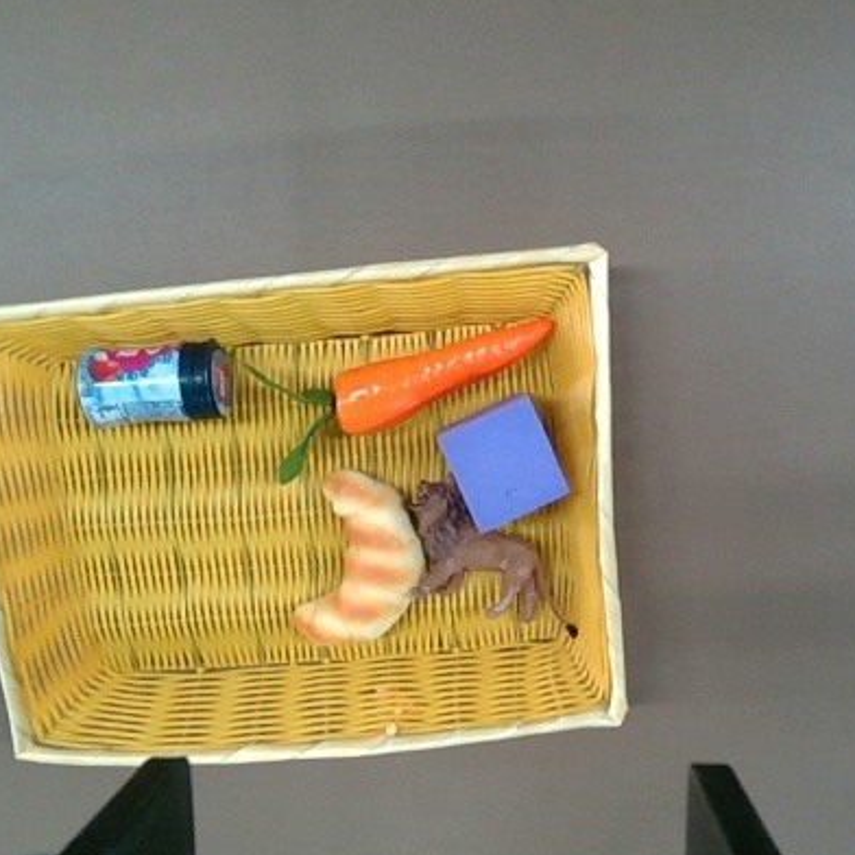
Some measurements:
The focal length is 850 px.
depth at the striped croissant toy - 52.7 cm.
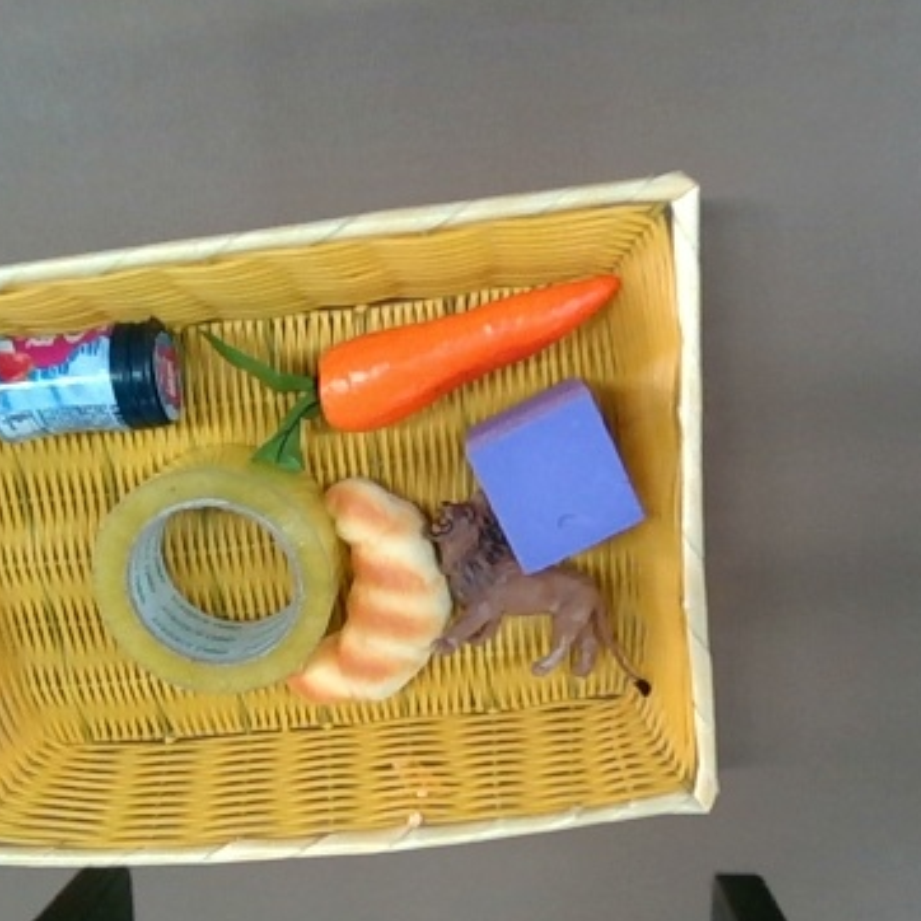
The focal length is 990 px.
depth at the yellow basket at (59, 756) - 53.1 cm.
